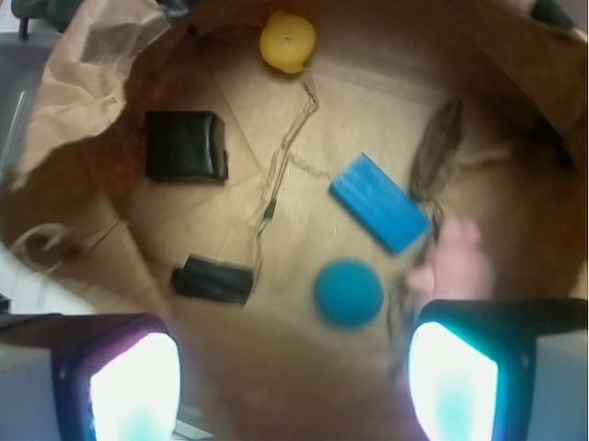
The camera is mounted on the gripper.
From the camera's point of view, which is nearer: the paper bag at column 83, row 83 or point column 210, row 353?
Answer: the paper bag at column 83, row 83
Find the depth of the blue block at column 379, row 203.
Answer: 18.8 centimeters
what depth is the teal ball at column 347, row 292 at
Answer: 18.5 centimeters
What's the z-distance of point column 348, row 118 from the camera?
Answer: 20.2 centimeters
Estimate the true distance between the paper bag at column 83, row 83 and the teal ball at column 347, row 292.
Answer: 16.8 centimeters
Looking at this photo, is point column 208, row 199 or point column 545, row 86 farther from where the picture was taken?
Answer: point column 208, row 199
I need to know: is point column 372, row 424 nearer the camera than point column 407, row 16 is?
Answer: no
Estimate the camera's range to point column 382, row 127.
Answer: 20.1 centimeters
